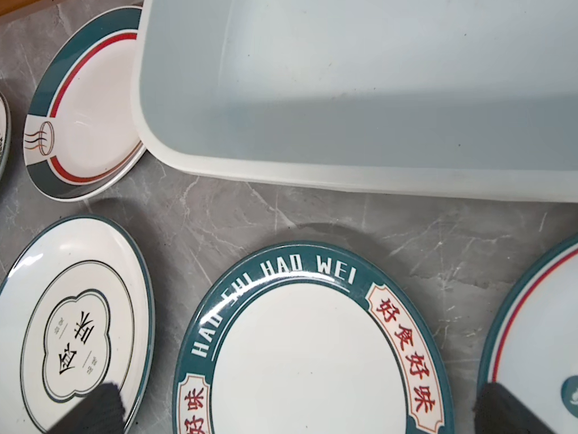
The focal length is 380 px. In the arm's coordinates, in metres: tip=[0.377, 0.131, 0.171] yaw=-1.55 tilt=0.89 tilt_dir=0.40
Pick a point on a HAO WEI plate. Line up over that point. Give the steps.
HAO WEI plate: pixel (313, 386)
Going straight down, the gripper lands at: (397, 359)
Gap right in the picture ≈ -0.054 m
Gap up in the picture ≈ -0.016 m
Picture right, in the arm's axes = (cos(yaw), sin(yaw)) = (cos(-1.55), sin(-1.55)) = (0.021, -1.000)
Picture up, in the arm's axes = (-sin(yaw), cos(yaw)) = (1.000, 0.021)
Move = gap right × picture right + gap up × picture up = -0.054 × (0.021, -1.000) + (-0.016) × (1.000, 0.021) = (-0.017, 0.054) m
Target = tip + move = (0.377, 0.131) + (-0.017, 0.054) = (0.360, 0.185) m
Distance to move = √((-0.017)² + 0.054²) = 0.057 m
Already lined up (within 0.02 m)? 0.057 ≥ 0.02, so no
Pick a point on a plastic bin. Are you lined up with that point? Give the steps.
Plastic bin: pixel (471, 31)
Going straight down, the gripper lands at: (397, 359)
Gap right in the picture ≈ 0.068 m
Gap up in the picture ≈ 0.198 m
Picture right, in the arm's axes = (cos(yaw), sin(yaw)) = (cos(-1.55), sin(-1.55)) = (0.021, -1.000)
Picture up, in the arm's axes = (-sin(yaw), cos(yaw)) = (1.000, 0.021)
Move = gap right × picture right + gap up × picture up = 0.068 × (0.021, -1.000) + 0.198 × (1.000, 0.021) = (0.199, -0.064) m
Target = tip + move = (0.377, 0.131) + (0.199, -0.064) = (0.576, 0.067) m
Distance to move = √(0.199² + (-0.064)²) = 0.209 m
Lined up (within 0.02 m)? 0.209 ≥ 0.02, so no
